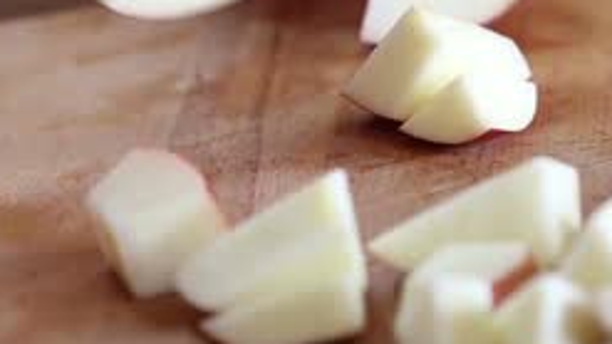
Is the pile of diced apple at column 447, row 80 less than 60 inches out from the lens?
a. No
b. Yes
b. Yes

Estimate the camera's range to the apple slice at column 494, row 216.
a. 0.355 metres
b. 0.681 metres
b. 0.681 metres

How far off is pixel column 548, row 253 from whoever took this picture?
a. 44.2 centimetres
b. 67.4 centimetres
b. 67.4 centimetres

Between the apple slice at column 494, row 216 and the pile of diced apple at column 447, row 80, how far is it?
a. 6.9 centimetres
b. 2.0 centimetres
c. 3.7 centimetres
a. 6.9 centimetres

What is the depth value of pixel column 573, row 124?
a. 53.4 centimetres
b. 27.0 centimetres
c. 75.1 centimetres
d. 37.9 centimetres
c. 75.1 centimetres

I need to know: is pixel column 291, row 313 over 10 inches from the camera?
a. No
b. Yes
b. Yes

